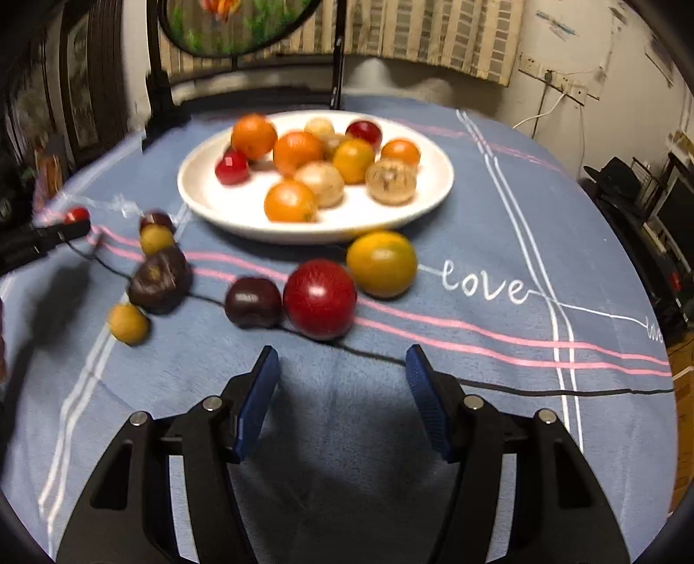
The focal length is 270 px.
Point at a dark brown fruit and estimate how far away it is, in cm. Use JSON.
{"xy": [254, 300], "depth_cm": 13.3}
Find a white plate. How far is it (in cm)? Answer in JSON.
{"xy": [234, 208], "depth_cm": 20.5}
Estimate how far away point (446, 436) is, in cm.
6.6
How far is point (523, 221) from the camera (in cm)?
21.1
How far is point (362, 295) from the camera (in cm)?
16.2
